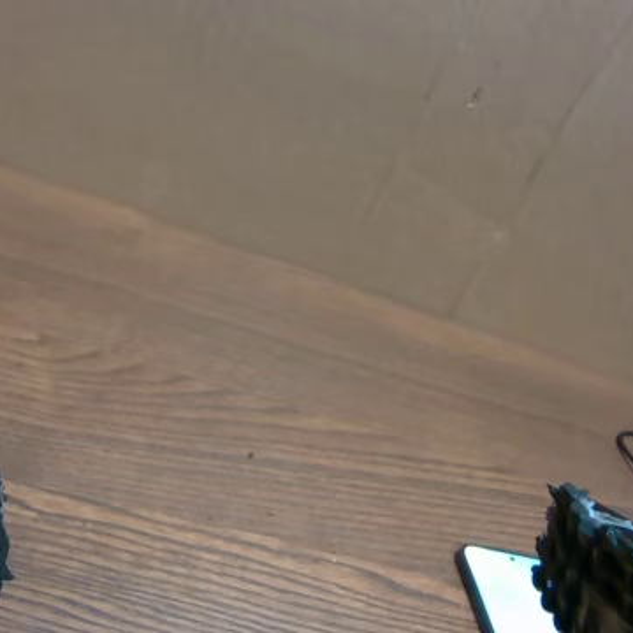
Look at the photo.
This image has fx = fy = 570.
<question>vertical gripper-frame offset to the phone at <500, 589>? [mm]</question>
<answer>down by 216 millimetres</answer>
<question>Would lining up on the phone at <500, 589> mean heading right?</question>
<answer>yes</answer>
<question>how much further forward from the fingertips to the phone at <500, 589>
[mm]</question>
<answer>157 millimetres</answer>
